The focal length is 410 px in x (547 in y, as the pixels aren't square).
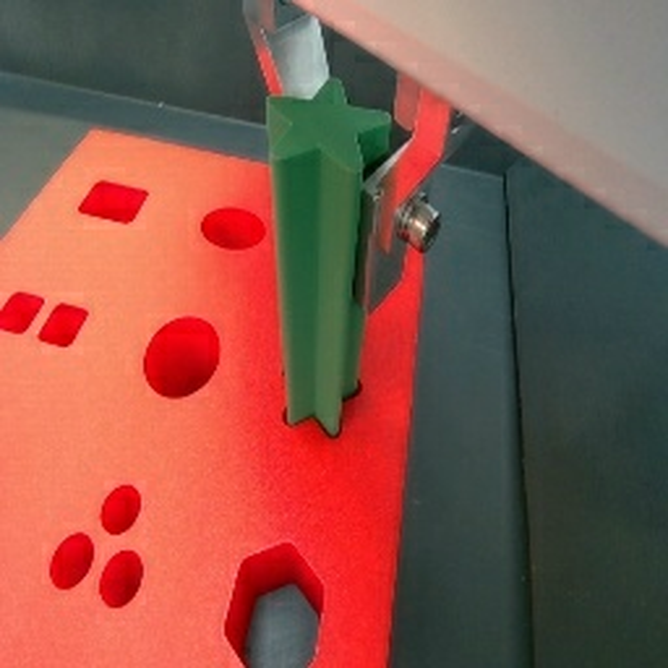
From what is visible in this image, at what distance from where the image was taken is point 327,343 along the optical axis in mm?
152

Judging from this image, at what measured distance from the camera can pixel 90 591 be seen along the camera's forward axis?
0.145 metres

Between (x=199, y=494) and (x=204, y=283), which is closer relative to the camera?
(x=199, y=494)

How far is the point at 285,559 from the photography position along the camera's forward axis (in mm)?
164

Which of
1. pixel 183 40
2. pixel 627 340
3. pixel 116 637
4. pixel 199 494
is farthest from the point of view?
pixel 183 40

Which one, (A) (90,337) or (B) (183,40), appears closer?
(A) (90,337)

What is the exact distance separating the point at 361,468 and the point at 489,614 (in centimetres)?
8.7

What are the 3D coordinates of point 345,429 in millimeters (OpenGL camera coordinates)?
(8, -31, -177)

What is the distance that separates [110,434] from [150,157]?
14.7 centimetres

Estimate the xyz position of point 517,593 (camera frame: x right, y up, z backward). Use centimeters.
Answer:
(9.2, -9.4, -19.4)

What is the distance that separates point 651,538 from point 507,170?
23.9 cm

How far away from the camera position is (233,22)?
32.9 centimetres

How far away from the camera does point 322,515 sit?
0.523 feet

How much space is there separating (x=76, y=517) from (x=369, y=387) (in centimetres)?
12.5

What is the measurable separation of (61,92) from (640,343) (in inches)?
18.83

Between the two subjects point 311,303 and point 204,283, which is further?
point 204,283

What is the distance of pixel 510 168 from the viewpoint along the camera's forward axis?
0.336 m

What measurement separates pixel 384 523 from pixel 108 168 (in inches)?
9.02

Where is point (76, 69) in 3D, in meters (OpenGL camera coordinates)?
(-0.233, 0.186, -0.377)

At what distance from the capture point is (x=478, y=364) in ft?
0.833

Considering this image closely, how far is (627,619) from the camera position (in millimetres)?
158

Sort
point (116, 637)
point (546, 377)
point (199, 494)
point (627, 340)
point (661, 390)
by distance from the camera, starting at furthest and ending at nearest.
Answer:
1. point (546, 377)
2. point (627, 340)
3. point (661, 390)
4. point (199, 494)
5. point (116, 637)

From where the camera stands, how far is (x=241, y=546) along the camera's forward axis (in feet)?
0.503
